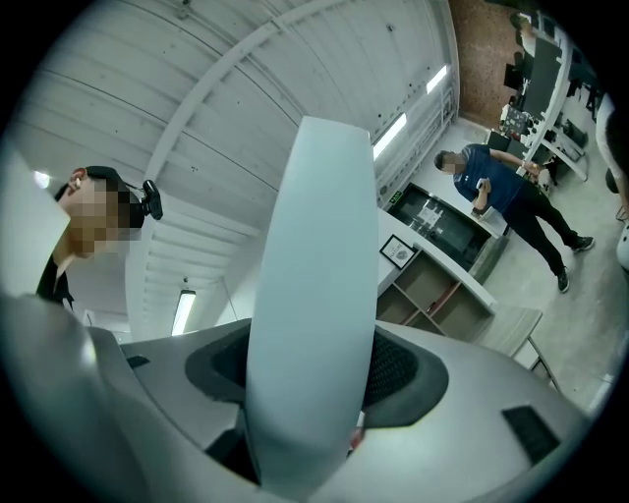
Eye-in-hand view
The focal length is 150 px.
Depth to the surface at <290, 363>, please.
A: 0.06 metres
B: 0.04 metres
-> A: 0.06 metres
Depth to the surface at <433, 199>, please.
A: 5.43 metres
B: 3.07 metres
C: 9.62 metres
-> B: 3.07 metres
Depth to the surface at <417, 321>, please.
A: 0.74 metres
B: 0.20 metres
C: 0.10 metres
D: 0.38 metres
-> A: 0.74 metres
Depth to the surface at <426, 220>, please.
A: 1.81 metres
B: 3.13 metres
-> B: 3.13 metres
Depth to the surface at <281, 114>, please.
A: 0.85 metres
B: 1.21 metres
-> B: 1.21 metres
